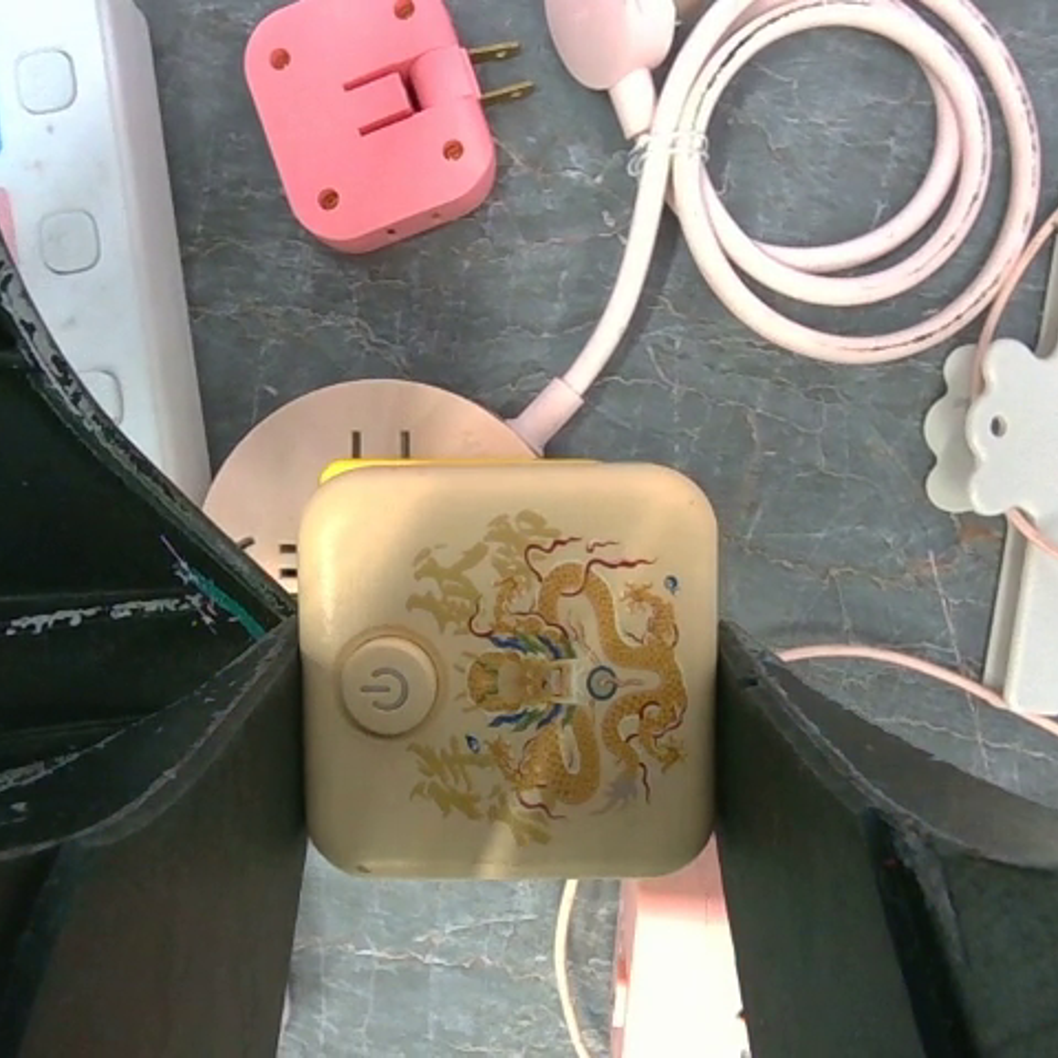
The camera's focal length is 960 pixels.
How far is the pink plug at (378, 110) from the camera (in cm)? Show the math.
Actual span ≈ 5.8 cm
Opposite edges: (272, 147), (476, 77)
Span in pixels = sqrt((476 - 272)^2 + (147 - 77)^2) = 216 px
Depth = focal length * actual span / span in pixels = 960 * 5.8 / 216 = 25.8 cm
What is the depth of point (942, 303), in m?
0.260
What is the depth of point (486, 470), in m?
0.128
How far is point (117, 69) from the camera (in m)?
0.246
